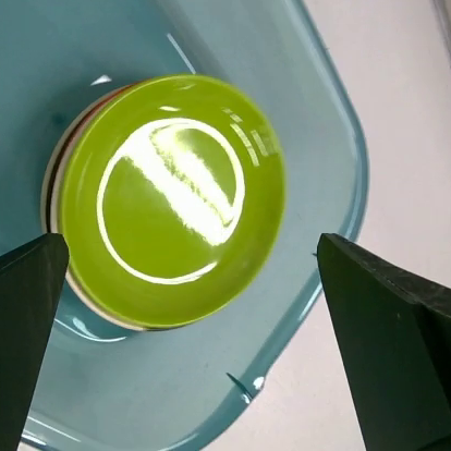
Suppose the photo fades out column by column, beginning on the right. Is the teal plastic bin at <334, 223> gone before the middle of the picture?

yes

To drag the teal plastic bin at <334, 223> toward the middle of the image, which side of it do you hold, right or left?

left

